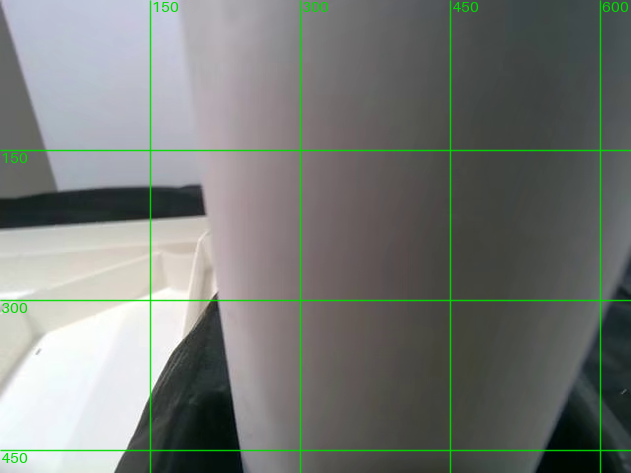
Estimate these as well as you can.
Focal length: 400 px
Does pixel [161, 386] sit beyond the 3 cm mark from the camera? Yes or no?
Yes.
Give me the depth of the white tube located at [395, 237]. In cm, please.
Roughly 4.5 cm.
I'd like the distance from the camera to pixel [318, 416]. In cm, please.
Its depth is about 5.9 cm.
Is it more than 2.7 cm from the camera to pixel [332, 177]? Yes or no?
Yes.
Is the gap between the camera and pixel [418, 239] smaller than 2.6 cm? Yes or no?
No.
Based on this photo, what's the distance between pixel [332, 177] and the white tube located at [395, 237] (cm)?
Roughly 1.0 cm in a straight line.
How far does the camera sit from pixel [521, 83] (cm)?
About 3.9 cm.
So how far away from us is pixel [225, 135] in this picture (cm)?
5.0 cm.
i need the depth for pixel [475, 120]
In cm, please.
Its depth is about 4.0 cm.
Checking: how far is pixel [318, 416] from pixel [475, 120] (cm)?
approx 4.5 cm
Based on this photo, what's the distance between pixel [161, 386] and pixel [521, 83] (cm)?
I get 6.4 cm.
